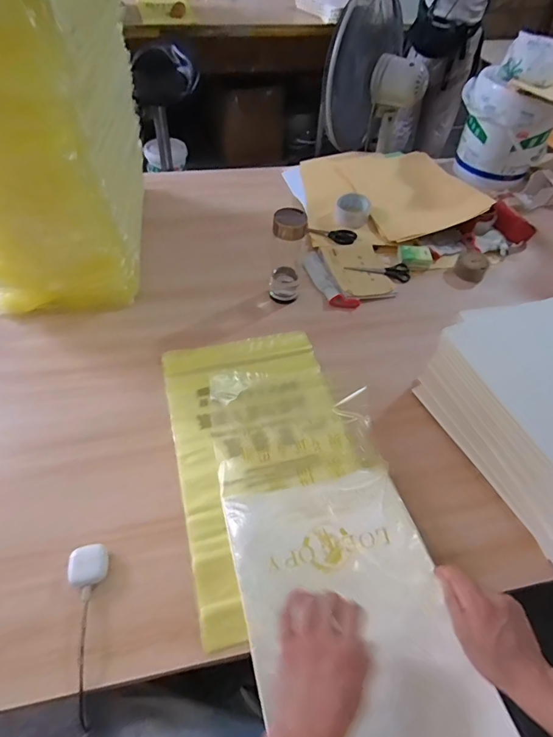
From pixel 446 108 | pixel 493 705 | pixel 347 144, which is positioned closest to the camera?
pixel 493 705

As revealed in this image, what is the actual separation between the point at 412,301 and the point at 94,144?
26.93 inches

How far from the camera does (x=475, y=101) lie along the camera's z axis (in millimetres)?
1091

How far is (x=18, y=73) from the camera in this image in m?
0.559

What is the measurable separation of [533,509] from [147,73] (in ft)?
6.399

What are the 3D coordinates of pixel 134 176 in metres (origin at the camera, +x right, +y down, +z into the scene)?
(-0.318, -0.428, 0.939)

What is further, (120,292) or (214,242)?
(214,242)

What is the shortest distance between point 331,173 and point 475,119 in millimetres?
401

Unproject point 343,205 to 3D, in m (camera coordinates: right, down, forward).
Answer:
(0.170, -0.415, 1.071)

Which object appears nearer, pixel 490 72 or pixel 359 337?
pixel 359 337

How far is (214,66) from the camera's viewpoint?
2.134 metres

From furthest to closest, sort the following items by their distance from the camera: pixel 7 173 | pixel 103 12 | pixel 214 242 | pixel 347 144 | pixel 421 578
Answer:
pixel 347 144 → pixel 214 242 → pixel 103 12 → pixel 7 173 → pixel 421 578

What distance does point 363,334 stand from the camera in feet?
2.854

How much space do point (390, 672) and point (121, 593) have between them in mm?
352

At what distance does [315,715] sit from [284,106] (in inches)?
103.14

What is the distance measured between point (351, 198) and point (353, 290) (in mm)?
303

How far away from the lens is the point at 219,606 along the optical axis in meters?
0.549

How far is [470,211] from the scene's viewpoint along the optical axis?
1.045 meters

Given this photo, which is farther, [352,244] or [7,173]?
[352,244]

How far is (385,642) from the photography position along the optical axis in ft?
1.651

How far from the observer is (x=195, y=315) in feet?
2.810

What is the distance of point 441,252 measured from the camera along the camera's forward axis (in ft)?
3.356

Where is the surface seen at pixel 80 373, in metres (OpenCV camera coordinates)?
(-0.352, 0.009, 0.754)
